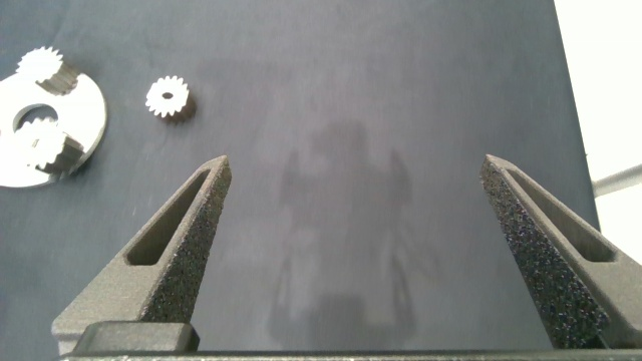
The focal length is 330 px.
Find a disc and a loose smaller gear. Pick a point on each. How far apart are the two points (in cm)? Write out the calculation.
Disc: at (88, 112), depth ≈ 35.0 cm
Loose smaller gear: at (169, 98), depth ≈ 34.0 cm
Difference across the image ≈ 9.3 cm
Depth difference = 35.0 - 34.0 = 1.0 cm
Total distance = sqrt(difference across the image^2 + depth difference^2) = sqrt(9.3^2 + 1.0^2) = 9.4 cm
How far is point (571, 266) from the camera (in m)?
0.077
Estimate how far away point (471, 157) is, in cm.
34.5
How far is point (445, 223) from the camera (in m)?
0.325
